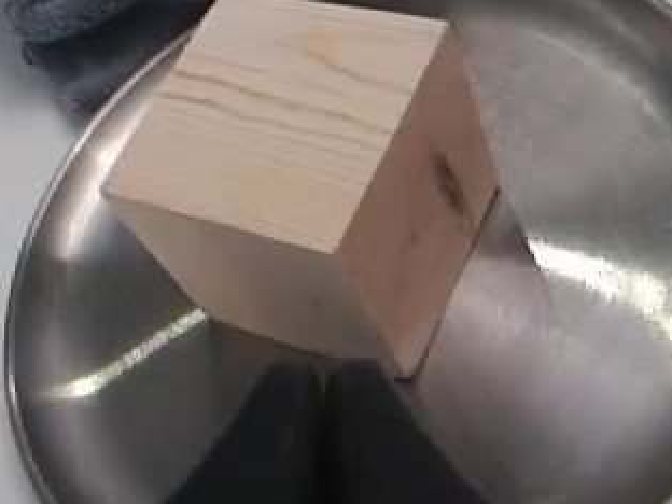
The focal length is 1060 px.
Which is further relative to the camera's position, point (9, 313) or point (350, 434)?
point (9, 313)

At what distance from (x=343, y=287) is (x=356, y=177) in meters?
0.030

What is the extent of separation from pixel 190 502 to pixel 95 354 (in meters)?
0.296

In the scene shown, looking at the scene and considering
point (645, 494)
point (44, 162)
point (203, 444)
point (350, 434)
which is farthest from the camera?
point (44, 162)

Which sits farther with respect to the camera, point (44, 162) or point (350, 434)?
point (44, 162)

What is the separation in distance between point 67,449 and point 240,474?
0.275 m

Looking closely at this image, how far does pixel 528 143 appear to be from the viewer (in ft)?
1.197

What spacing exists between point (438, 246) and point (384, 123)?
56 millimetres

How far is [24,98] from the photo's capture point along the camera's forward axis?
1.501 feet

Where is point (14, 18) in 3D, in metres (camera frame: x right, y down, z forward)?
(-0.128, -0.093, 0.416)

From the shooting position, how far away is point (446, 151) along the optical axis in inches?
12.44

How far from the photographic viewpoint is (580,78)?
1.220 feet

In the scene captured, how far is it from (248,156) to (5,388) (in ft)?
0.441

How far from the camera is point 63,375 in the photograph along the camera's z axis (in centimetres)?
36.8

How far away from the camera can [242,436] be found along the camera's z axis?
97 mm

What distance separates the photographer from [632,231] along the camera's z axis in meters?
0.336

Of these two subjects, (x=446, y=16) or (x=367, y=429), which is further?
(x=446, y=16)

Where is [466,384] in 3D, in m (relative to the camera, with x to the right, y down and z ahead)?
(0.039, 0.040, 0.326)

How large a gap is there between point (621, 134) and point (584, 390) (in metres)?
0.093

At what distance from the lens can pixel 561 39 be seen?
382mm

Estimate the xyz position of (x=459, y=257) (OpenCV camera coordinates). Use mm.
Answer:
(40, 2, 343)

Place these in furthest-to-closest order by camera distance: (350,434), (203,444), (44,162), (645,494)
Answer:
(44,162) > (203,444) > (645,494) > (350,434)

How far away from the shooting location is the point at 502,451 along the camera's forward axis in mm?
311
